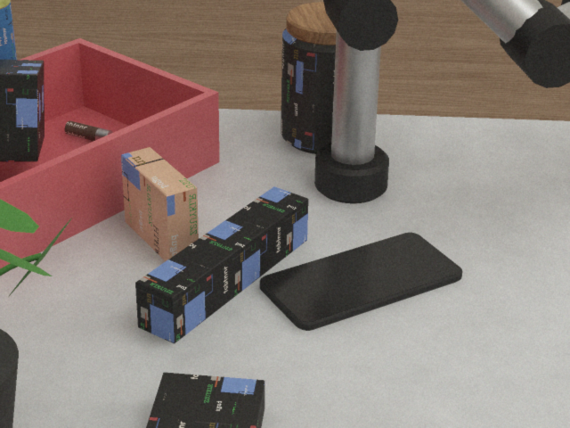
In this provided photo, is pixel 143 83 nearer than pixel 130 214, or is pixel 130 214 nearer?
pixel 130 214

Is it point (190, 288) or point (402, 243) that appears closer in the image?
point (190, 288)

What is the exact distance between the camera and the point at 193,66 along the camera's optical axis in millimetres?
2955

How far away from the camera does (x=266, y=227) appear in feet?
3.037

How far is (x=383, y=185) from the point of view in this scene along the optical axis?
1052 mm

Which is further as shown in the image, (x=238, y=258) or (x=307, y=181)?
(x=307, y=181)

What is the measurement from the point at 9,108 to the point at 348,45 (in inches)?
11.50

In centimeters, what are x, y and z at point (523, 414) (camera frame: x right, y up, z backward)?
(16.7, -14.1, -79.8)

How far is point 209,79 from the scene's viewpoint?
9.460 feet

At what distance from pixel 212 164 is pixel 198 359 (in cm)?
30.5

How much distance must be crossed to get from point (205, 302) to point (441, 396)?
196 millimetres

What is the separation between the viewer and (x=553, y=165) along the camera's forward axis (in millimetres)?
1120

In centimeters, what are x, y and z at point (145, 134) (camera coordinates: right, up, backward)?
(-12.5, 7.2, -101.8)

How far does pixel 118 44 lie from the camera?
3.077 meters

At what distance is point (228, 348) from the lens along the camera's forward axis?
858mm

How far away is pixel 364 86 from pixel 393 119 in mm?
209

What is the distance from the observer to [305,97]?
1.099 metres
